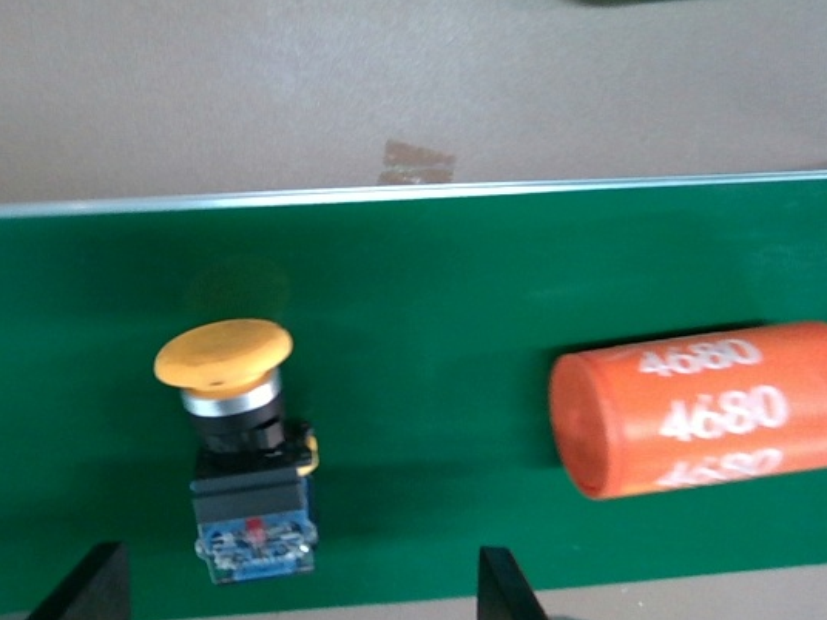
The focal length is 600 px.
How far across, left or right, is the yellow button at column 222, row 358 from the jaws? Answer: left: 2.5cm
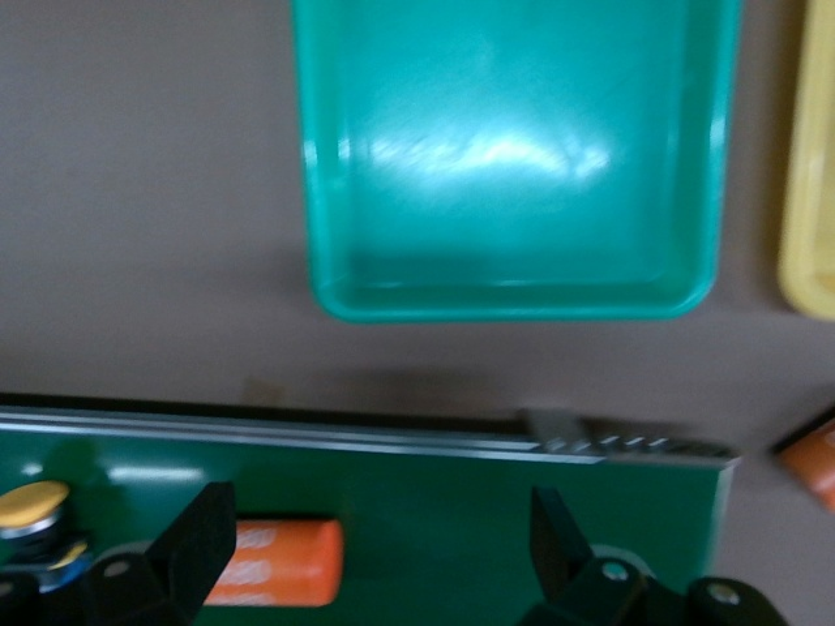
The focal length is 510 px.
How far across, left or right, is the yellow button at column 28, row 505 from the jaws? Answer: left: 22.4cm
